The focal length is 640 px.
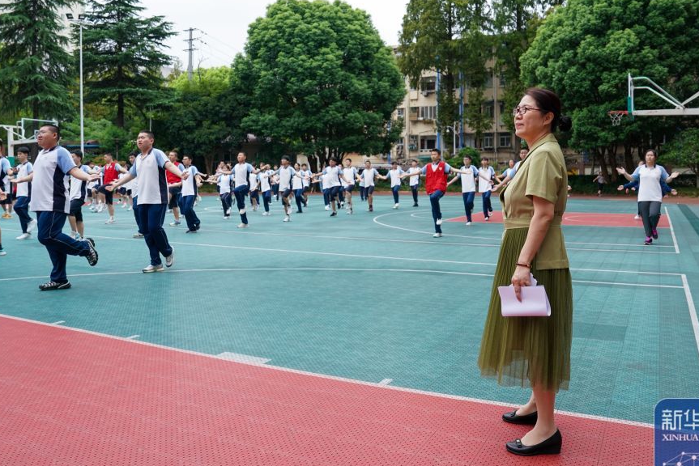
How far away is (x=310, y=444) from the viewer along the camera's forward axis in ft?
11.5

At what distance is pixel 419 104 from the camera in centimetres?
6879

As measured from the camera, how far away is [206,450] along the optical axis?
3421mm

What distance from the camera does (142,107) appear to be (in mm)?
45411

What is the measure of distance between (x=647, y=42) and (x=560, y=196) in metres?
34.9

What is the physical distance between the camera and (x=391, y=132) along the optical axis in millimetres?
45725

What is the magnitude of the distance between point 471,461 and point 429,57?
4618 cm

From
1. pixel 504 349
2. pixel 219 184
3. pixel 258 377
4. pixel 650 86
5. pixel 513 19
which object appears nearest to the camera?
pixel 504 349

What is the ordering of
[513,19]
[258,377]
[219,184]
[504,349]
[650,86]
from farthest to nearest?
[513,19] → [650,86] → [219,184] → [258,377] → [504,349]

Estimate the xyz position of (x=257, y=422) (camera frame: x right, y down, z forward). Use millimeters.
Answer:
(-545, 1129, 3795)

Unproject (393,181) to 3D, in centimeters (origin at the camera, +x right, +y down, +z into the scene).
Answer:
(176, -207, 2558)

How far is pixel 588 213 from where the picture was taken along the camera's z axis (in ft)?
74.3

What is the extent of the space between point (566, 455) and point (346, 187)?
19974mm

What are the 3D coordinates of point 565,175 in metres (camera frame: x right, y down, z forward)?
(1.13, -0.30, 3.33)

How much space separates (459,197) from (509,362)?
34243 mm

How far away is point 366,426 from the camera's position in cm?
372

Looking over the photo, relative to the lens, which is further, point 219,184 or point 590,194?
point 590,194

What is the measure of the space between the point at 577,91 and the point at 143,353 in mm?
34575

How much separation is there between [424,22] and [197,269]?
40080 millimetres

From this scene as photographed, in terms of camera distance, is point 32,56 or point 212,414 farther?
point 32,56

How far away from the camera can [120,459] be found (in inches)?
131

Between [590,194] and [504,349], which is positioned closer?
[504,349]

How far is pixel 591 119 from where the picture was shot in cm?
3483
